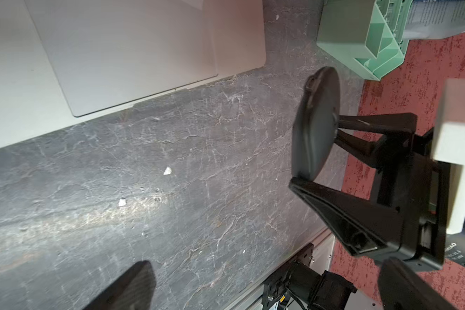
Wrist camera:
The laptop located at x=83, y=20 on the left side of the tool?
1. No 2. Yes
2.
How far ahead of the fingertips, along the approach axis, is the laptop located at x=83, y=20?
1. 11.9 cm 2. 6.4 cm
1.
